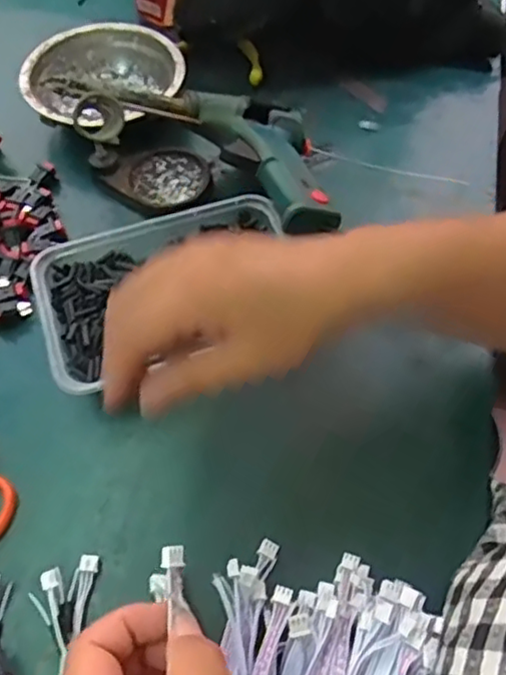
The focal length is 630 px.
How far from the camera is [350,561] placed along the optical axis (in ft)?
1.086

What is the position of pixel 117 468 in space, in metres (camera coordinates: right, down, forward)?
(-0.077, 0.075, 0.369)

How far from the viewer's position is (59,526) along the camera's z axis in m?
0.357

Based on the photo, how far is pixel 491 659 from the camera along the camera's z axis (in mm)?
209

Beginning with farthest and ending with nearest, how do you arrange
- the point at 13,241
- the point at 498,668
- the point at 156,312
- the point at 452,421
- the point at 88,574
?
the point at 13,241 → the point at 452,421 → the point at 88,574 → the point at 156,312 → the point at 498,668

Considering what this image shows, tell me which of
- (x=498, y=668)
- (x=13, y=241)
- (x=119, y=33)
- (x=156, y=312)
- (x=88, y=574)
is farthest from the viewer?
(x=119, y=33)

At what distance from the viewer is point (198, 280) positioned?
26.3 centimetres

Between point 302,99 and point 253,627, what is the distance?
409 mm

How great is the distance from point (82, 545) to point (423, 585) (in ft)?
0.599

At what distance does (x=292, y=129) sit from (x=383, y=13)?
16.7cm

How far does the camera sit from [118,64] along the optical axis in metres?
0.540

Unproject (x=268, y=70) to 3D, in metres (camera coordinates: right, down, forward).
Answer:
(0.013, -0.229, 0.532)

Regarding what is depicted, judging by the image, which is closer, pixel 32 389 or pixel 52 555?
pixel 52 555

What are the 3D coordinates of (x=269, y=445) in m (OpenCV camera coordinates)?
(0.010, 0.063, 0.375)

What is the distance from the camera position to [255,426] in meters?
0.377

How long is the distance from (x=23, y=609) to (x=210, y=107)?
33.6 centimetres

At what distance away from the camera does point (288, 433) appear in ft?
1.243

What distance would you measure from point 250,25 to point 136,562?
0.416m

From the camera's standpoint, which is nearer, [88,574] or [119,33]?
[88,574]

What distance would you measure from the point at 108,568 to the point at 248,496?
83mm

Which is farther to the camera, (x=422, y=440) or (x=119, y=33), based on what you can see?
(x=119, y=33)

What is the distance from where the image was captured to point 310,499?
361 mm

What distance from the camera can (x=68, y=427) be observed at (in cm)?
38.2
